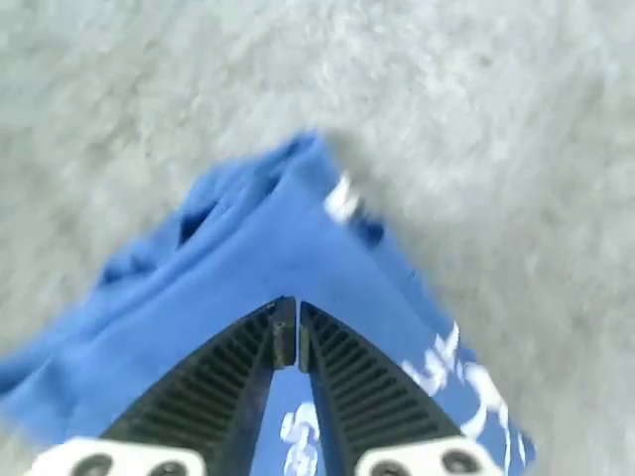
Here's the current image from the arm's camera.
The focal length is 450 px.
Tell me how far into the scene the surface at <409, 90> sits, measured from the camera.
15.5 centimeters
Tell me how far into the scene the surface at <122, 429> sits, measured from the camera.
8.0 centimeters
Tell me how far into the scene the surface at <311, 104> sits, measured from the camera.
15.4 centimeters
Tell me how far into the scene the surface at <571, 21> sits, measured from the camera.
15.2 centimeters
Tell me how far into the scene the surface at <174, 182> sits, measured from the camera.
15.9 centimeters
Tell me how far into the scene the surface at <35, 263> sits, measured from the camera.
16.4 centimeters
